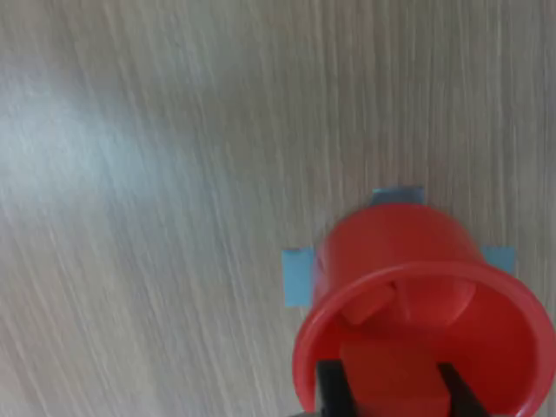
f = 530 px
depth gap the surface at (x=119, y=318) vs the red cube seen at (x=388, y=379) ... 152 millimetres
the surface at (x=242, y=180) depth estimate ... 248 millimetres
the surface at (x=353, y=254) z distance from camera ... 213 millimetres
